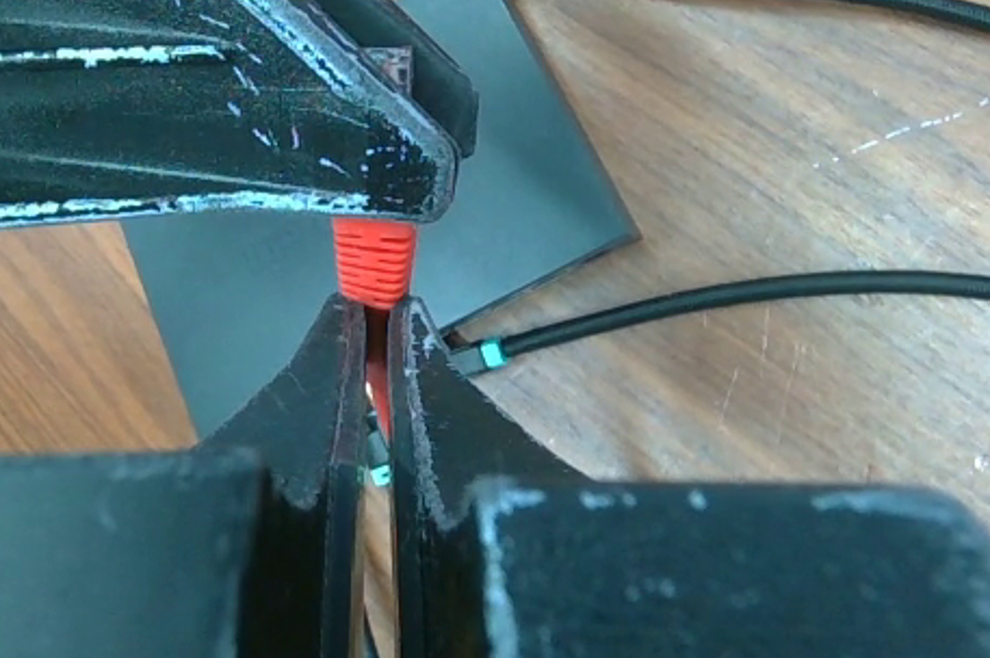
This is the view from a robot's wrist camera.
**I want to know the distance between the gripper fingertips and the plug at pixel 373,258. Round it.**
0.02 m

